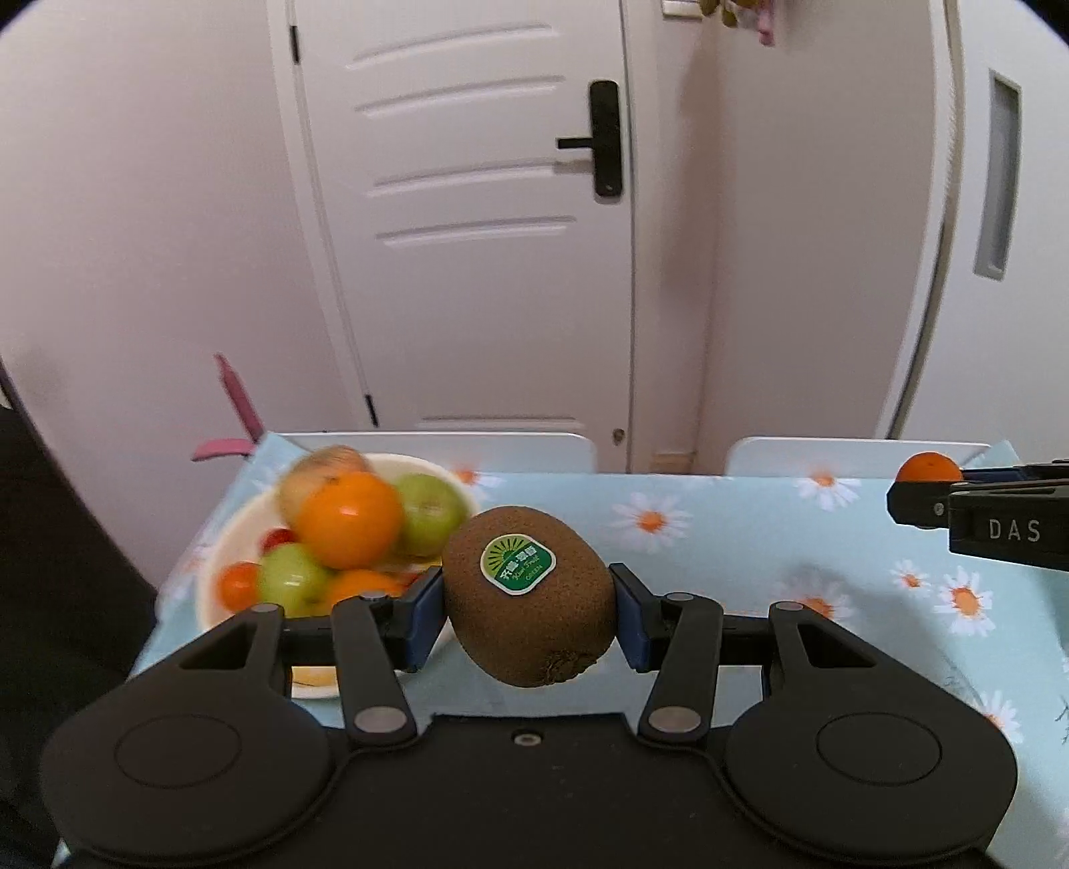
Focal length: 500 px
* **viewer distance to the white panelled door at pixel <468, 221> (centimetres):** 108.0
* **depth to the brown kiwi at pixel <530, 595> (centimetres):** 12.4
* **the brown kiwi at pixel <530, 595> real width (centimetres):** 4.6
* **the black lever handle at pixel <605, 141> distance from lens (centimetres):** 90.8
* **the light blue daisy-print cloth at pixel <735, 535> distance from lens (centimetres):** 32.2
